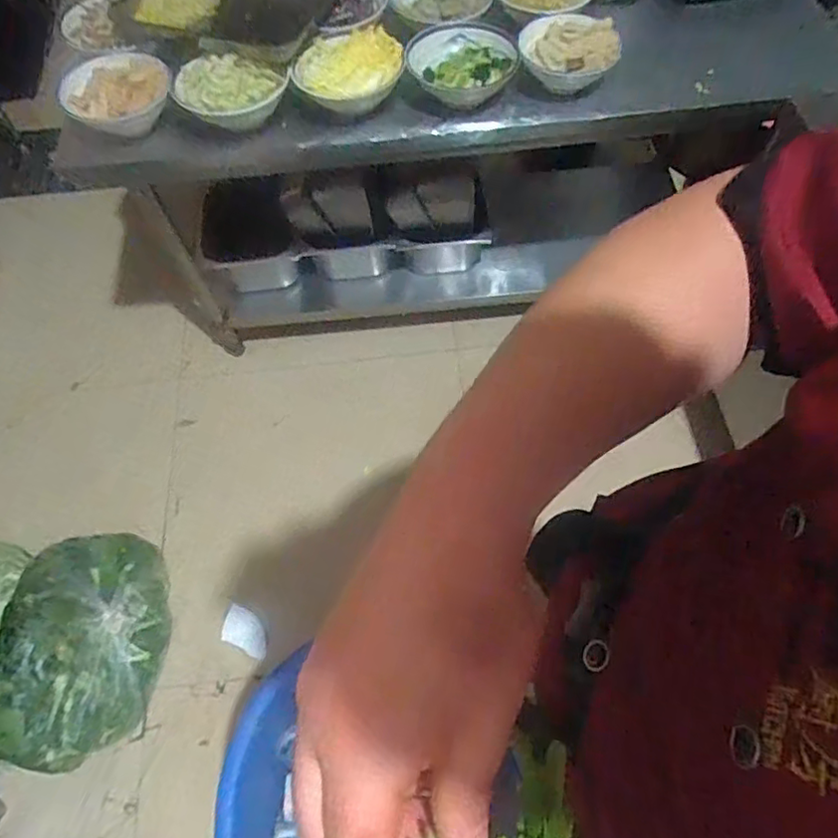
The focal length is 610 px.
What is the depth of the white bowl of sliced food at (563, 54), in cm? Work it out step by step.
Edges: (517, 47), (622, 47)
Physical span ≈ 19.2 cm
Span in pixels = 622 - 517 = 105 px
Depth = focal length * physical span / span in pixels = 610 * 19.2 / 105 = 111.5 cm
